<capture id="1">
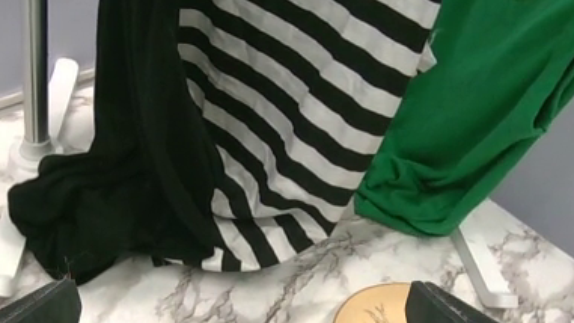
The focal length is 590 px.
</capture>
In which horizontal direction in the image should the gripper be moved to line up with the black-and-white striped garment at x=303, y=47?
Right.
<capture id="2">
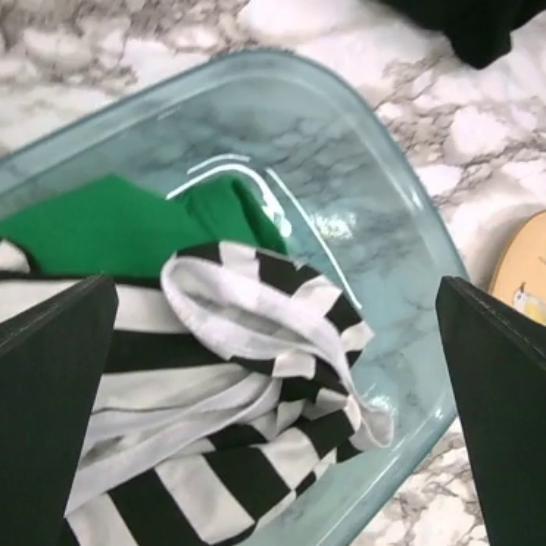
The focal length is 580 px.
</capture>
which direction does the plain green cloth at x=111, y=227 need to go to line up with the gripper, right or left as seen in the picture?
Right.
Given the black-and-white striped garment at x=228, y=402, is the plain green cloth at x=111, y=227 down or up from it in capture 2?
Up.
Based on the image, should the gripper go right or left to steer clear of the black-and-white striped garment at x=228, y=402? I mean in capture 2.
Right.
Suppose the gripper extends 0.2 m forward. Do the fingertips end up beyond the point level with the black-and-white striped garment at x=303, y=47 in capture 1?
No.
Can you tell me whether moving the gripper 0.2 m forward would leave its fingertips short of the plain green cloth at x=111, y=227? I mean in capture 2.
No.
